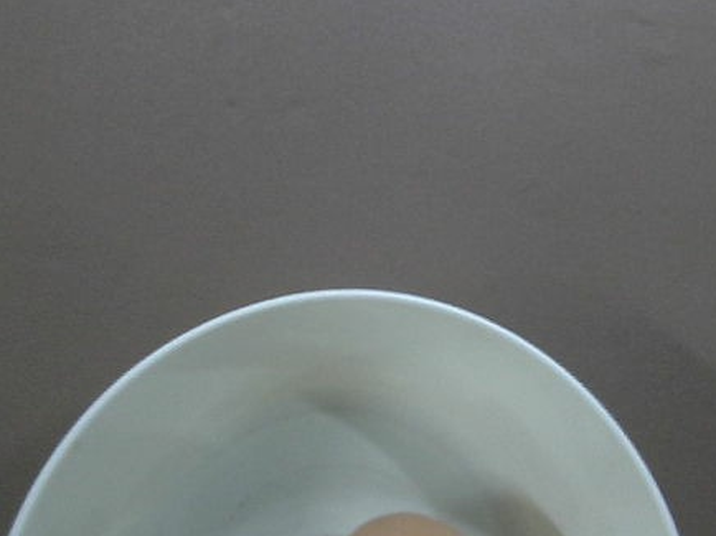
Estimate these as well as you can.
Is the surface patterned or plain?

Plain, with no clear pattern

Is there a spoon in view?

No, there is no spoon in view.

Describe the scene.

A pale, round bowl sits on a plain grey-brown surface, with its lower part cut off by the bottom of the photo. Inside it, the top of a rounded, light brown object is just visible. The rest of the surface in view is empty.

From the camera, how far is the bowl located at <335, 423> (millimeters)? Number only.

181

